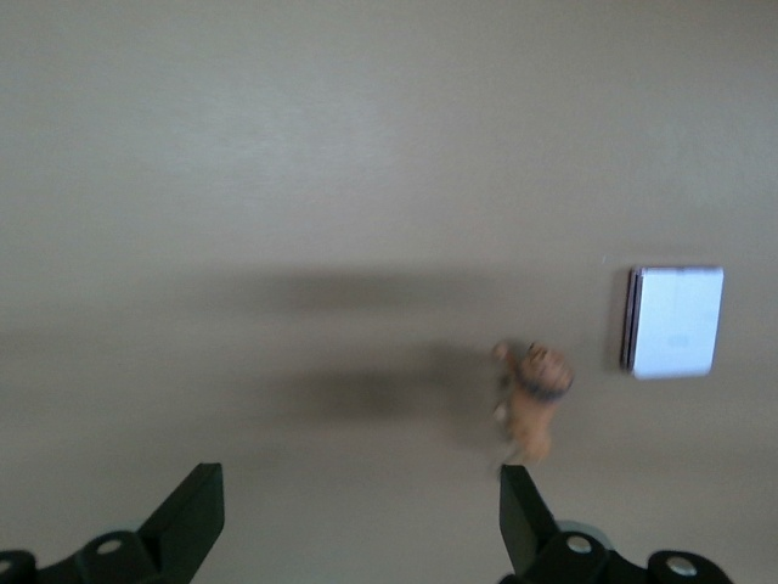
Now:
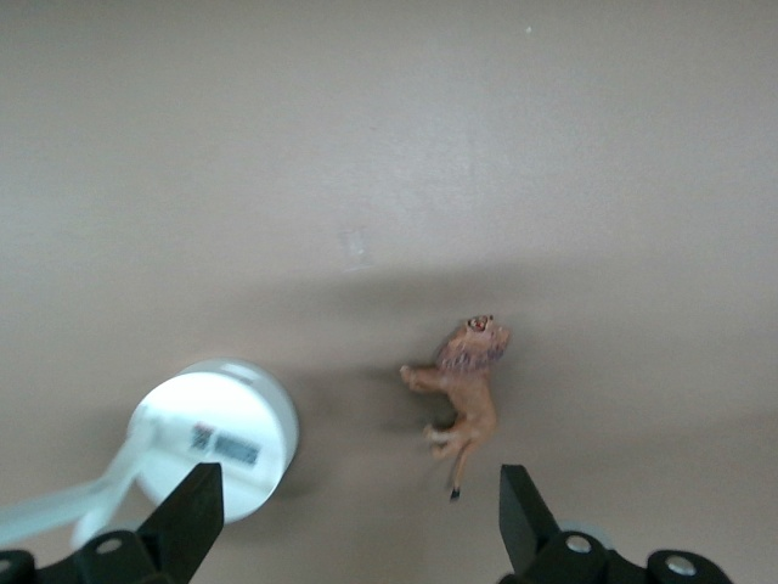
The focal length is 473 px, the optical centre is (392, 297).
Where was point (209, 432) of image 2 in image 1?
out of view
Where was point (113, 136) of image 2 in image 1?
out of view
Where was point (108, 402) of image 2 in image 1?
out of view
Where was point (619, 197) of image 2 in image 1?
[235, 117]
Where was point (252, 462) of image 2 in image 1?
out of view
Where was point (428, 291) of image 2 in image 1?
[8, 197]
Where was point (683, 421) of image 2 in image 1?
[304, 367]
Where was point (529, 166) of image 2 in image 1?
[132, 66]
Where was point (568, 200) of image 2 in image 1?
[178, 112]
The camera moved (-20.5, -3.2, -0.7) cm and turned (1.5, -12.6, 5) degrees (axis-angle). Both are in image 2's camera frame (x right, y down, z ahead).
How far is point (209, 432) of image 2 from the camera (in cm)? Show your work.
In image 1: out of view, so can't triangulate
Depth by eye: about 34.9 cm
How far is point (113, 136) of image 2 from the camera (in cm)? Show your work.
In image 1: out of view, so can't triangulate
Depth by eye: about 34.9 cm
